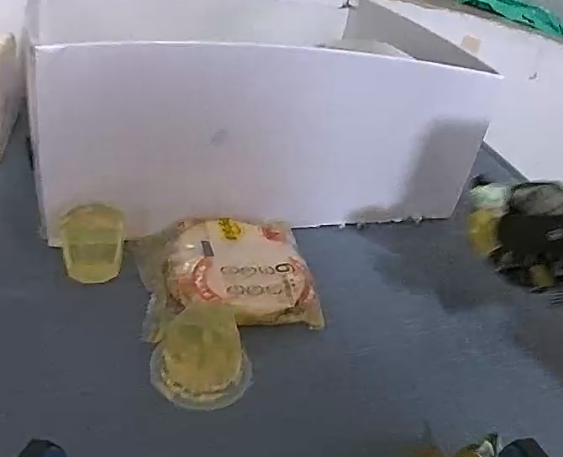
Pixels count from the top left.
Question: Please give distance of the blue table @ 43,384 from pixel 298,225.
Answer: roughly 0.182 meters

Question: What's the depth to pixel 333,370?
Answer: roughly 0.239 meters

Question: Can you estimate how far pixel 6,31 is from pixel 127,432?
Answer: roughly 0.373 meters

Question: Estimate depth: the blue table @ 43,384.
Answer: roughly 0.201 meters

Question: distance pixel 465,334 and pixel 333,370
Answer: roughly 0.089 meters

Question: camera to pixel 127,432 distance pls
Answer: roughly 0.192 meters

